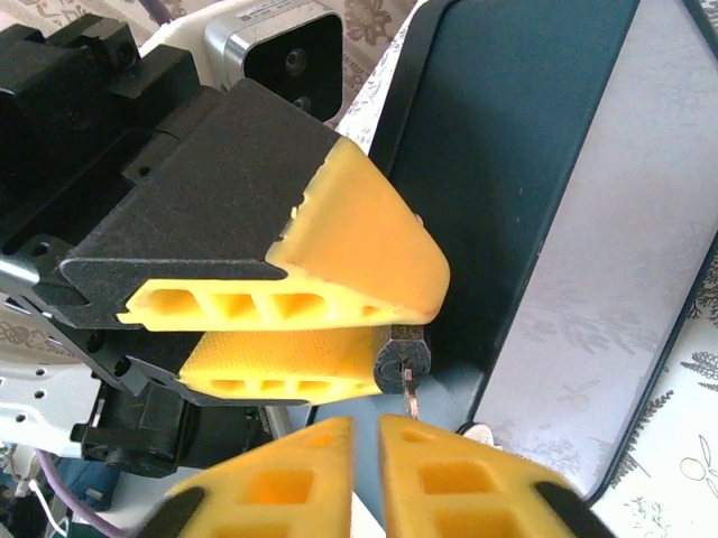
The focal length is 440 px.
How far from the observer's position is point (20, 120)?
0.269ft

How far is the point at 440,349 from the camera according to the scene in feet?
0.395

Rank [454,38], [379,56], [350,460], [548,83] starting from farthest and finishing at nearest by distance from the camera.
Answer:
[379,56], [454,38], [548,83], [350,460]

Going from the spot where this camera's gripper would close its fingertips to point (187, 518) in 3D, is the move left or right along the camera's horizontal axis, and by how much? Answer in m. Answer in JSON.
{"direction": "left", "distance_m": 0.024}

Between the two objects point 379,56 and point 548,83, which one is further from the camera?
point 379,56

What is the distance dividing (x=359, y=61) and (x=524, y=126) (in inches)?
22.30

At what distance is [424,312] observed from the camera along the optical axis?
3.56 inches

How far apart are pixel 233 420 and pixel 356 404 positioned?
0.987ft

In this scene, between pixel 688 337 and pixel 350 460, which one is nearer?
pixel 350 460

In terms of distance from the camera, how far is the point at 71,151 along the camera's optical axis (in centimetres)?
9.1

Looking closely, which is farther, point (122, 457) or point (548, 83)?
point (122, 457)

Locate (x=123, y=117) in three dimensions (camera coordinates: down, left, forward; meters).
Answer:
(-0.035, 0.055, 0.100)

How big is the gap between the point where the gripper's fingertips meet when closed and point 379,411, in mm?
44

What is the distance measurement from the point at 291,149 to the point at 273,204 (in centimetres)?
1.6

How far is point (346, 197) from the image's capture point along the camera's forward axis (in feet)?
0.279

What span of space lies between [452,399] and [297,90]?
0.380 feet

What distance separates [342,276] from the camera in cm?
8.0

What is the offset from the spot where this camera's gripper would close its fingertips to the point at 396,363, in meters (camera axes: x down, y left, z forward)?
(-0.014, -0.007, 0.007)

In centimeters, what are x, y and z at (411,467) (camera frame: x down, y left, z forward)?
(3.1, -0.8, 6.9)

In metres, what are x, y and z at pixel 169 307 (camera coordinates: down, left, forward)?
(0.008, 0.038, 0.085)

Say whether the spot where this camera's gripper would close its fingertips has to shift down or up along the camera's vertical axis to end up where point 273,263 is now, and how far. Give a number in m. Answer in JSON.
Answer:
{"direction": "up", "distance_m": 0.036}

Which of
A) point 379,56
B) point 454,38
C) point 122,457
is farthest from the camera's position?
point 379,56

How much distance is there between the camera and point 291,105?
0.098 m

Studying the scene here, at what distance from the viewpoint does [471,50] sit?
4.99 inches

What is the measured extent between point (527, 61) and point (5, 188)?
124 millimetres

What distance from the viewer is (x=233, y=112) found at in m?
0.095

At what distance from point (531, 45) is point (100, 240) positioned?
11.1 centimetres
